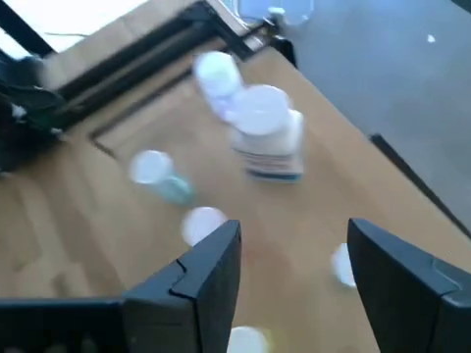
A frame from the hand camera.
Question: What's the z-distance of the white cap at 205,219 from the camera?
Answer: about 20.4cm

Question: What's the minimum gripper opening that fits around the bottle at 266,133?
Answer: about 5.0cm

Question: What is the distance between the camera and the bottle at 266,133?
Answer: about 19.9cm

